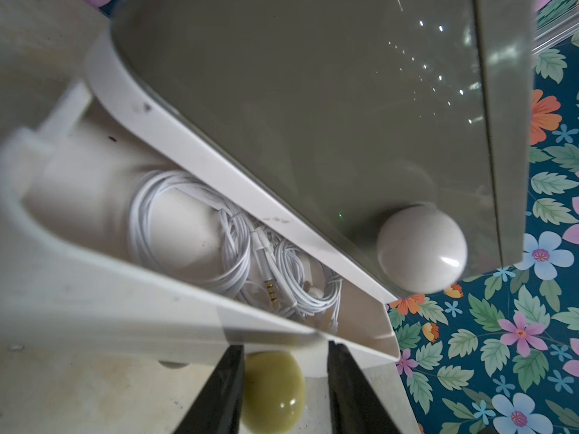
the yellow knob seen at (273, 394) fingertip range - 0.6 inches
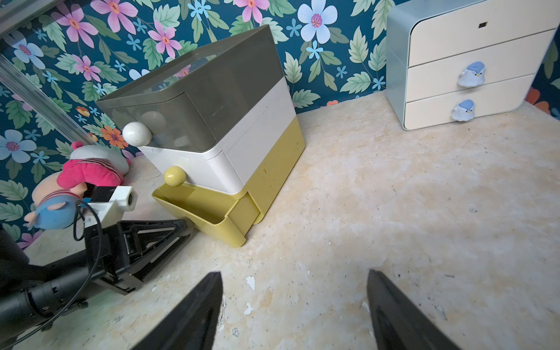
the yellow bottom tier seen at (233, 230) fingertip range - 7.9 inches
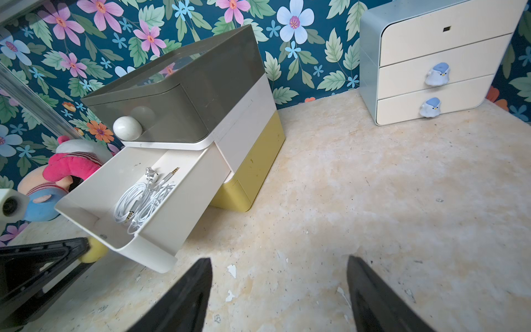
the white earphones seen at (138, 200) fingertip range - 10.2 inches
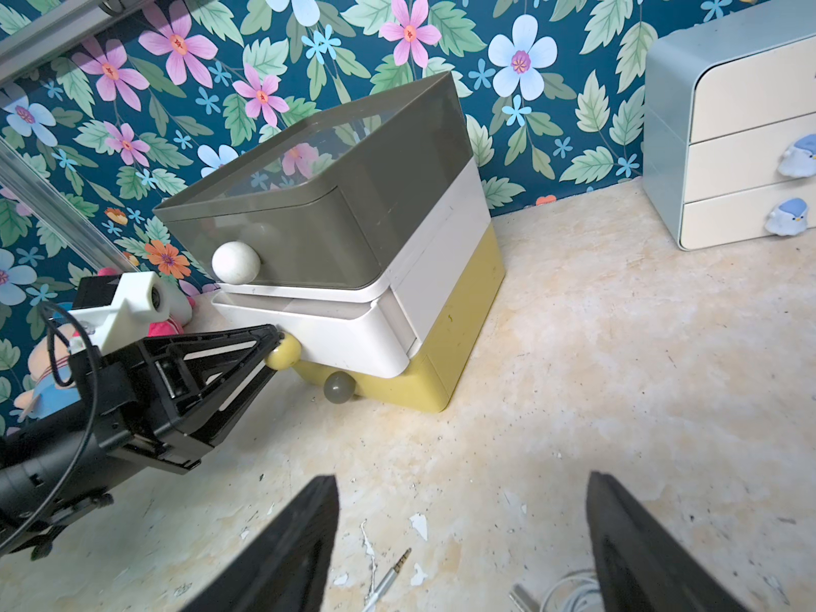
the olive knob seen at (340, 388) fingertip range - 9.6 inches
